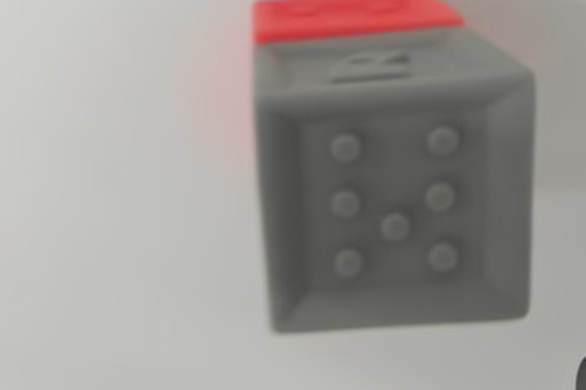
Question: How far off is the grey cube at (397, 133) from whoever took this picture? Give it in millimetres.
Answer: 171 mm.

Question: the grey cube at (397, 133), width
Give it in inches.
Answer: 2.2 in.

